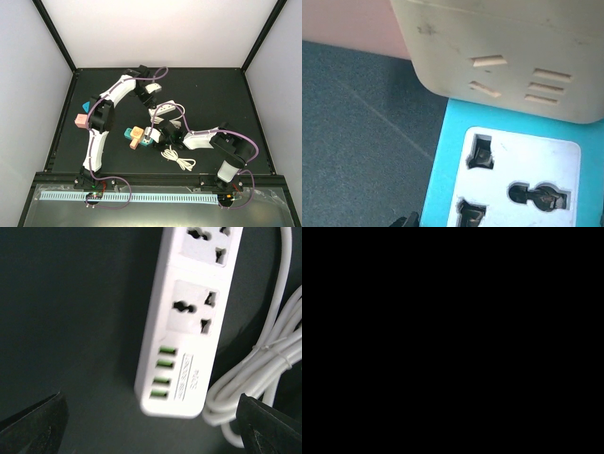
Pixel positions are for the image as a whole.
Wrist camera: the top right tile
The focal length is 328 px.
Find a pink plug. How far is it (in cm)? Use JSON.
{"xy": [308, 1], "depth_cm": 7.9}
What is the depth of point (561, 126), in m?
0.095
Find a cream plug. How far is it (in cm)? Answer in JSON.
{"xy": [558, 9], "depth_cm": 5.2}
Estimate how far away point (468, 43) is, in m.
0.066
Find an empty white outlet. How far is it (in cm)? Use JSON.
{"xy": [516, 193], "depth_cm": 9.0}
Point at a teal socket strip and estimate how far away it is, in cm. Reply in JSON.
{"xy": [451, 136], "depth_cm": 9.4}
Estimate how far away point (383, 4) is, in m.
0.075
